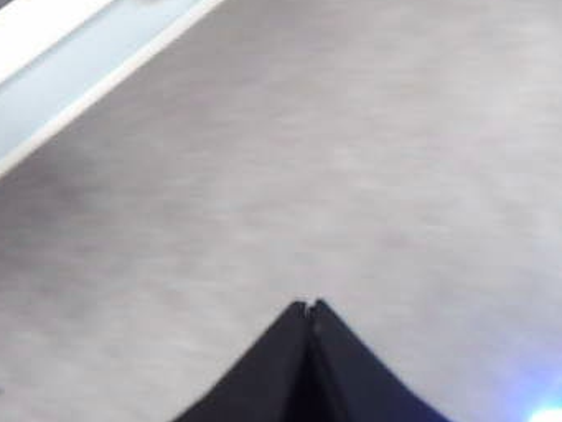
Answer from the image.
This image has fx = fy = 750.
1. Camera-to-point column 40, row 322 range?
10.7 inches
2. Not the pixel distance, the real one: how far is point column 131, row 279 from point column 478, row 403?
6.1 inches
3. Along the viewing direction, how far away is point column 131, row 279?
11.2 inches
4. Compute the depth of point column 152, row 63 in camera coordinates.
11.9 inches
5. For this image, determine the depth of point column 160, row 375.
11.1 inches
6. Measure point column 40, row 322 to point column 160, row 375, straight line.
1.8 inches
